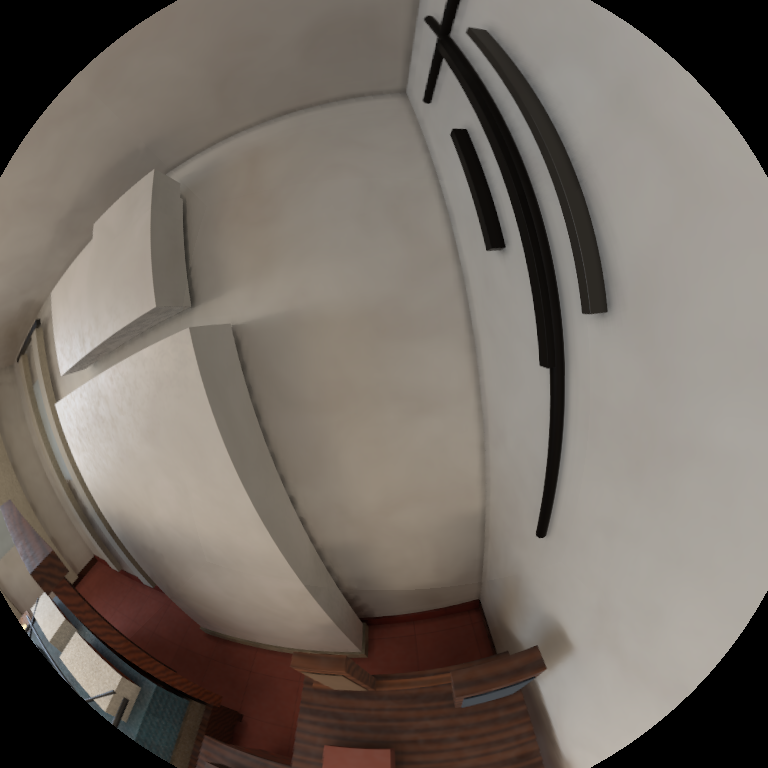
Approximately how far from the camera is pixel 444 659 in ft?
3.202

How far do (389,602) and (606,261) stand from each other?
1.895 m

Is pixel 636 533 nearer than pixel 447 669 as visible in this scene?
Yes

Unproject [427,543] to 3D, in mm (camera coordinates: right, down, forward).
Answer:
(215, 790, 1125)

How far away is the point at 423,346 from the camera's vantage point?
2.927 ft

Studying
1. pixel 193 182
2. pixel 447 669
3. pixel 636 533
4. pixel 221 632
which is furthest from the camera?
pixel 221 632

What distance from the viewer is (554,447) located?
0.443 meters

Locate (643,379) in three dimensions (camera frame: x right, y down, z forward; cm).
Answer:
(33.1, -0.6, 21.9)

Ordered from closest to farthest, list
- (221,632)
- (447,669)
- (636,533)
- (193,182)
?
(636,533) → (447,669) → (193,182) → (221,632)

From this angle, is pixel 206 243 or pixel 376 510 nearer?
pixel 206 243

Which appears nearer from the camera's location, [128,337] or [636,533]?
[636,533]

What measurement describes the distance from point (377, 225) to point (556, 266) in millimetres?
636

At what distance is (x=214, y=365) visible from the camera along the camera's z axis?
0.691 m

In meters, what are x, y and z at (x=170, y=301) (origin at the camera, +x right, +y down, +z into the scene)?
(-0.742, -0.287, 0.669)

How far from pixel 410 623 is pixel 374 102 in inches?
116.43

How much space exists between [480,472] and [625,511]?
2.618ft

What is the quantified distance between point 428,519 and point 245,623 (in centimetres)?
140.6

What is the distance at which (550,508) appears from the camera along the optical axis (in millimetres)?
481

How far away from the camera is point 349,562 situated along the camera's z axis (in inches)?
45.46

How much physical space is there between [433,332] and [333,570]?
131.7 cm

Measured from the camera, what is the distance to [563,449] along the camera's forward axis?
438 mm

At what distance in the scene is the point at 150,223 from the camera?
1.710ft

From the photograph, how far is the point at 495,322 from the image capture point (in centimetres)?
67.7
